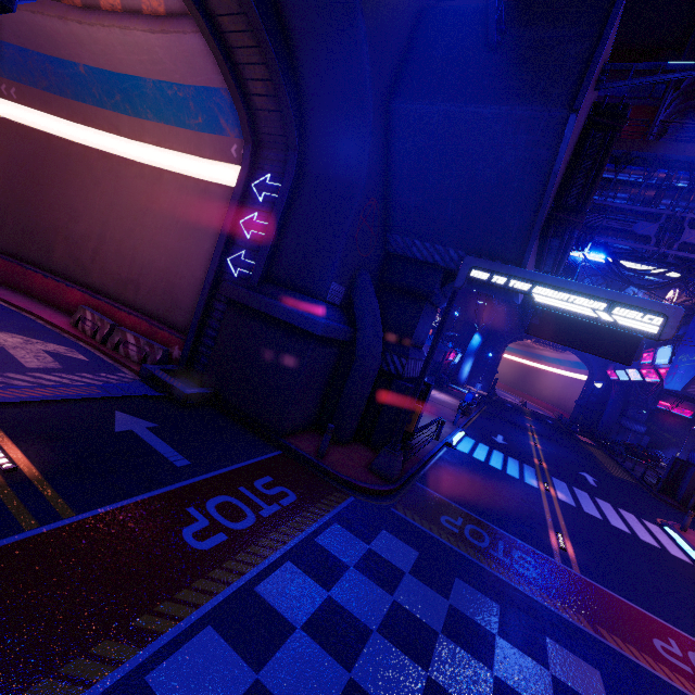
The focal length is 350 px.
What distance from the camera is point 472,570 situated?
8.09m

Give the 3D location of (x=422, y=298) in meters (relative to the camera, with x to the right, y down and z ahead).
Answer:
(2.93, -1.92, 13.49)

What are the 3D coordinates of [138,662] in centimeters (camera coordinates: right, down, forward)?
(-242, 365, 402)

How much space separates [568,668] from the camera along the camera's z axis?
20.5 feet

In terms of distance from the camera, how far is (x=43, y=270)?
1700cm

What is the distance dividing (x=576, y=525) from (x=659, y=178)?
20002mm

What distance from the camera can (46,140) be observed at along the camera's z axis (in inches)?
657

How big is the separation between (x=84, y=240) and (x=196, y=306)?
7451 mm

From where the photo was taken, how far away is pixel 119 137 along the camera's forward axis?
53.0ft

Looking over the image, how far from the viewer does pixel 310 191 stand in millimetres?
11664

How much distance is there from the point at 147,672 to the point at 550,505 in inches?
602

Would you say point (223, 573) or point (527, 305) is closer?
point (223, 573)

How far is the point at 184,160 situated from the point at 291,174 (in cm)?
679

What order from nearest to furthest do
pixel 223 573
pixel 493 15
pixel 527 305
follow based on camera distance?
pixel 223 573 → pixel 493 15 → pixel 527 305

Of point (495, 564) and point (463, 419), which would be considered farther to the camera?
point (463, 419)

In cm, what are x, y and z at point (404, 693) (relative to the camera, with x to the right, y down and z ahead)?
(78, 474, 477)

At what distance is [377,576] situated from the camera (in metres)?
6.79

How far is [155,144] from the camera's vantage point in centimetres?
1499

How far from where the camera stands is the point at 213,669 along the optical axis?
4.22 meters

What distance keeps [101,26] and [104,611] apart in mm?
17512

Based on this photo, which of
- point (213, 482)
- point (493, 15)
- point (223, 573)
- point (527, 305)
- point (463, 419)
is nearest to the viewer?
point (223, 573)

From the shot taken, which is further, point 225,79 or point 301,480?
point 225,79

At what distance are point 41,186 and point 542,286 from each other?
22368 millimetres
